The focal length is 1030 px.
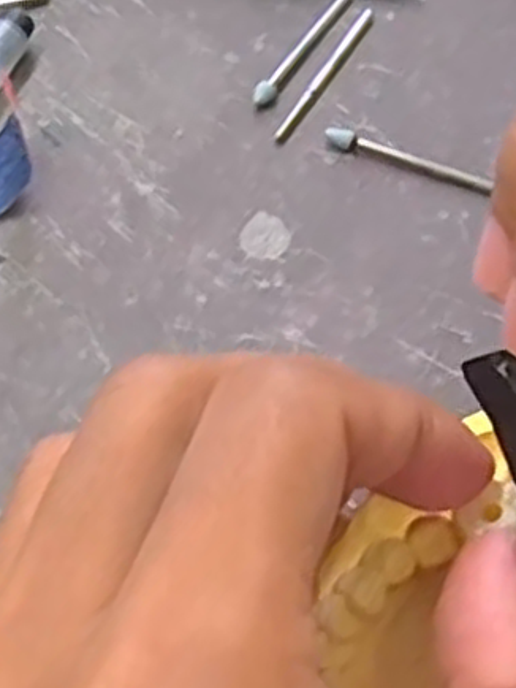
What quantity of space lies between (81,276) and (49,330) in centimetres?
1.4

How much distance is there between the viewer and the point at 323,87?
0.758 feet

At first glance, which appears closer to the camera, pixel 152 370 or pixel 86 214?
pixel 152 370

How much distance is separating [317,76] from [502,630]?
137 mm

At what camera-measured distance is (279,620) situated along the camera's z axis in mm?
105

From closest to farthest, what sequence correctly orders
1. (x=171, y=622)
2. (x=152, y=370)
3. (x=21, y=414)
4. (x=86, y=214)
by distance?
(x=171, y=622), (x=152, y=370), (x=21, y=414), (x=86, y=214)

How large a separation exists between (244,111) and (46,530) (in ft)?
0.431

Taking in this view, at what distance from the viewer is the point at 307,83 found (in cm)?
23.1

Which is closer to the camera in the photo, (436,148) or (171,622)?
(171,622)

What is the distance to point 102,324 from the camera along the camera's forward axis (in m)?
0.202

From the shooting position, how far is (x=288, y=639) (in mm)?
104

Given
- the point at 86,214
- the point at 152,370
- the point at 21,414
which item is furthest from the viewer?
the point at 86,214

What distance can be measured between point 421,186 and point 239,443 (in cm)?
11.7

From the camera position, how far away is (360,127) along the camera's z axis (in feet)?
0.745

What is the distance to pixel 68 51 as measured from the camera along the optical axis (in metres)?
0.237

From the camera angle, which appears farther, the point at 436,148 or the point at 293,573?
the point at 436,148

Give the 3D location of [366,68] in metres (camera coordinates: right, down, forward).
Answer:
(0.025, -0.063, 0.236)

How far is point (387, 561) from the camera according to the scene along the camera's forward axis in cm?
15.4

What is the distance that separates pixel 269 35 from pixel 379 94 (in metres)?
0.031

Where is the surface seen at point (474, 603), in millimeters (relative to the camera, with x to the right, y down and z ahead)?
(29, 34, 142)

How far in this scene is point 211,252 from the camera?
211 mm

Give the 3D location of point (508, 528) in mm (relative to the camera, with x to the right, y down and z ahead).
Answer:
(36, 26, 153)

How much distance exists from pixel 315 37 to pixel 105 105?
0.052m
